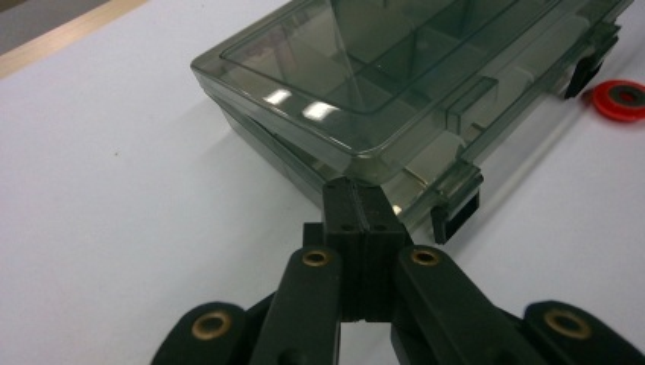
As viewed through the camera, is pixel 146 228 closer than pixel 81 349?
No

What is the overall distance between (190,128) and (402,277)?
18.2 centimetres

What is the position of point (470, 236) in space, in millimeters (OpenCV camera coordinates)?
(68, 24, 150)

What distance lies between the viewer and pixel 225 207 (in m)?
0.175

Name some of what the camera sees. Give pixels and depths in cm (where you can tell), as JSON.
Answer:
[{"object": "black latch", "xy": [457, 215], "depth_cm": 13.8}, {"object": "red ring", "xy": [619, 99]}]

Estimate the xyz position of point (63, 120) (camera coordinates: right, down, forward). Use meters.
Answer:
(-0.183, -0.044, 0.231)

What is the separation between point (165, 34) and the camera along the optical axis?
0.274m

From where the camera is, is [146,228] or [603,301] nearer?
[603,301]

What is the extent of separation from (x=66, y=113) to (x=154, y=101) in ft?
0.221

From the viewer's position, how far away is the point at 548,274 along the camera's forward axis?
13.7 centimetres

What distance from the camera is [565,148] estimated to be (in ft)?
0.553

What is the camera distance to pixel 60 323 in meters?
0.151

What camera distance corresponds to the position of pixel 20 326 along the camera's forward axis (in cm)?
15.3

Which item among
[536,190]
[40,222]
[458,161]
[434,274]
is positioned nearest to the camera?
[434,274]

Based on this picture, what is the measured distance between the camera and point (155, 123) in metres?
0.216

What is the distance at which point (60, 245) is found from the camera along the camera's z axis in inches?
6.87

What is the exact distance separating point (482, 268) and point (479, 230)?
18 mm

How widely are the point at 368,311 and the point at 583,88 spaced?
0.194 m
